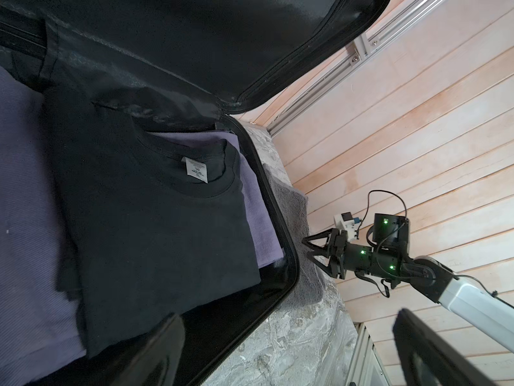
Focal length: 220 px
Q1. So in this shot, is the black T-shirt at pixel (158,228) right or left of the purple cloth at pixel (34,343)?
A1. Right.

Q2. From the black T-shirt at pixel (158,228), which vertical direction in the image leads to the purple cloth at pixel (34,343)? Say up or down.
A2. Down.

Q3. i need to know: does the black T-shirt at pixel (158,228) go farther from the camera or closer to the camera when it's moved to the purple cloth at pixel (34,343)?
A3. Closer.

